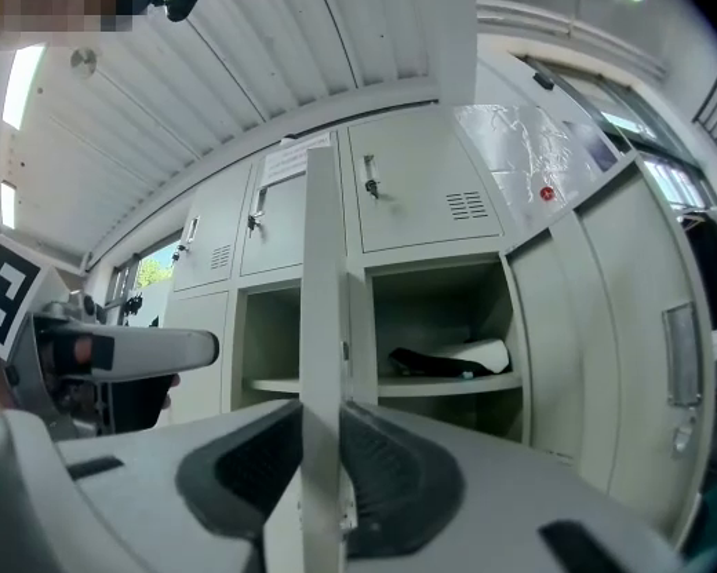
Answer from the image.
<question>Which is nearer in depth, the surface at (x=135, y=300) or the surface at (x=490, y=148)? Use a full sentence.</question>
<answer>Out of the surface at (x=135, y=300) and the surface at (x=490, y=148), closest to the camera is the surface at (x=490, y=148).</answer>
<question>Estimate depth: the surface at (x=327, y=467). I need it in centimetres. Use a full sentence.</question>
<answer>The depth of the surface at (x=327, y=467) is 9.4 centimetres.</answer>
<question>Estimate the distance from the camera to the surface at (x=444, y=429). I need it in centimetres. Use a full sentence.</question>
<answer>Judging by eye, the surface at (x=444, y=429) is 7.2 centimetres from the camera.</answer>
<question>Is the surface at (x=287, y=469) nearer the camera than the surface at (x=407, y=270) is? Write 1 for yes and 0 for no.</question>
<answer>1</answer>
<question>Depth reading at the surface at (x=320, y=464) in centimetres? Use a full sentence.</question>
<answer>The camera sees the surface at (x=320, y=464) at a depth of 9.3 centimetres.</answer>
